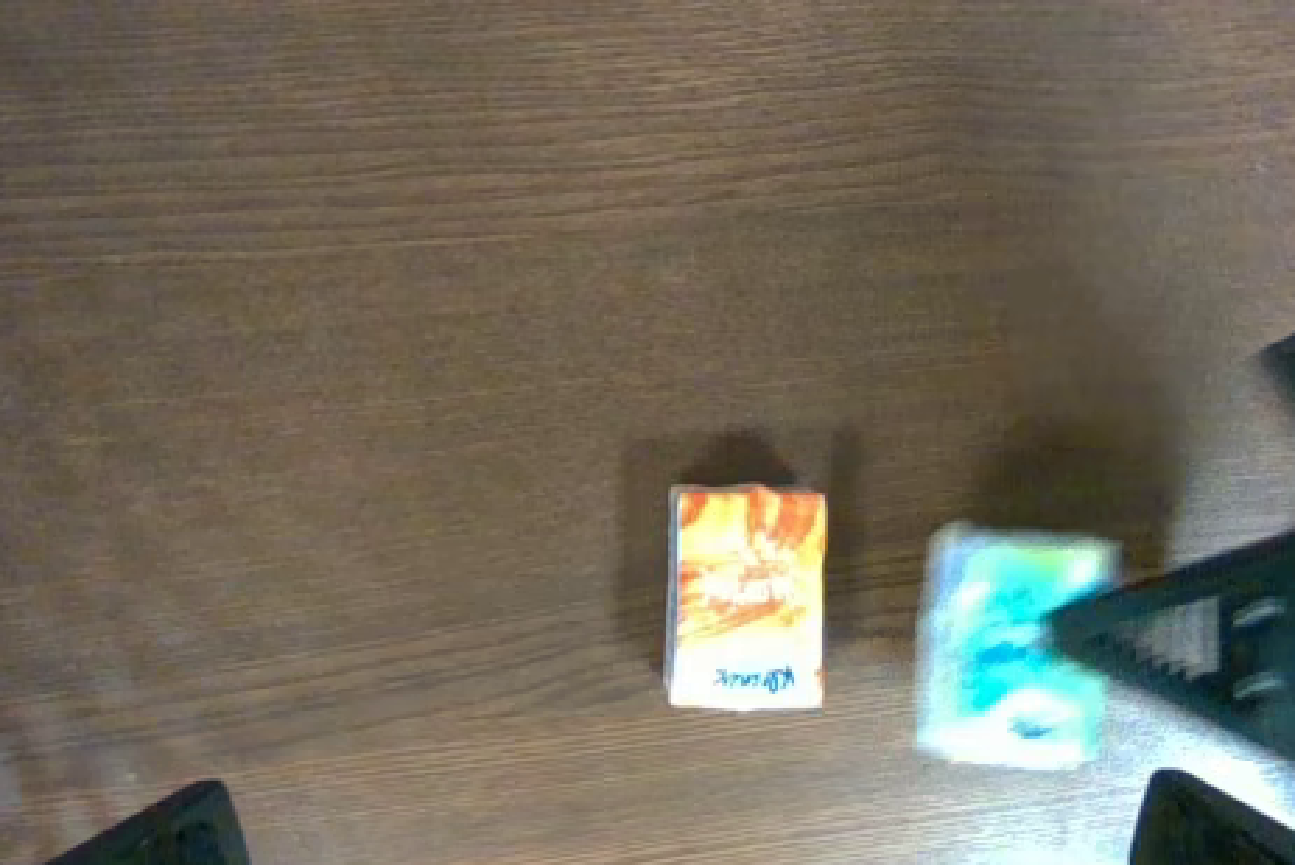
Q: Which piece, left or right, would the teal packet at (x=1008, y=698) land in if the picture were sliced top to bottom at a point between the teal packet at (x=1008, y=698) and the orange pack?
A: right
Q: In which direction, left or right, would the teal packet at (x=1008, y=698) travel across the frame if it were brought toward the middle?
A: left
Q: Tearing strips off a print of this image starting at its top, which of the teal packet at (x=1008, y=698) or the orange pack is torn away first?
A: the orange pack
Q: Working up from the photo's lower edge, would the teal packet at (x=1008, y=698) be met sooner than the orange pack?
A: yes
